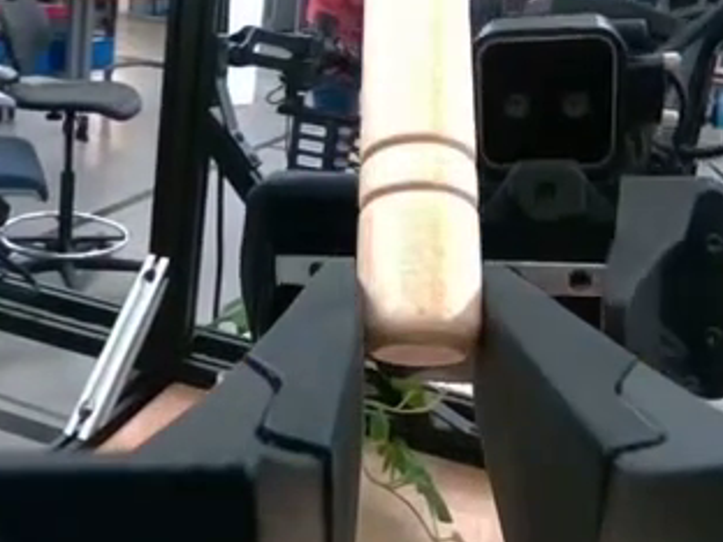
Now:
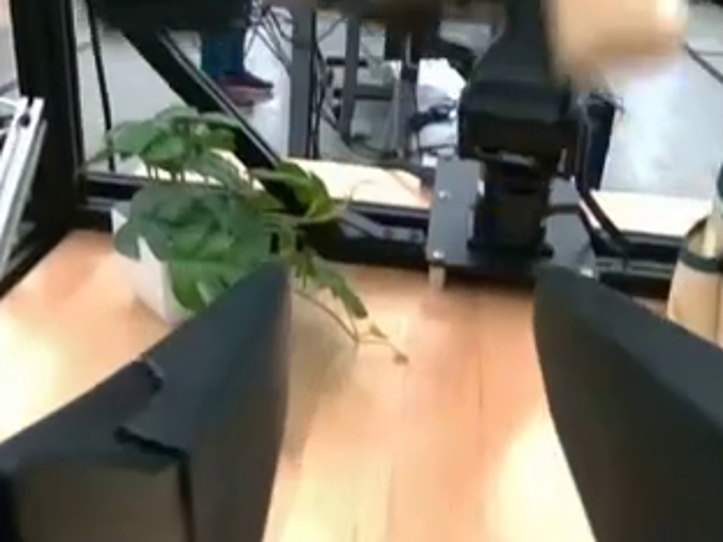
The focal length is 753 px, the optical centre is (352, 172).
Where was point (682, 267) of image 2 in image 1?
out of view
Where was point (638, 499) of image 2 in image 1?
on the gripper
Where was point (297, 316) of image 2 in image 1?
[379, 506]
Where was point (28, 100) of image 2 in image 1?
[156, 258]
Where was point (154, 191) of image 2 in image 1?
hidden
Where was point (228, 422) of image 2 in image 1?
on the gripper
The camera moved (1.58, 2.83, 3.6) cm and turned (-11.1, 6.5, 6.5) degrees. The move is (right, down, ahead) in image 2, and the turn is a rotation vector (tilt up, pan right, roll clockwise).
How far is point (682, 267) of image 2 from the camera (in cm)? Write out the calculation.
Same point in image 1: out of view, so can't triangulate
Depth ≈ 42.0 cm
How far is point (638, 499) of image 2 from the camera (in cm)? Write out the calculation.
Same point in image 1: it moves with the camera, so can't triangulate
Depth ≈ 7.6 cm
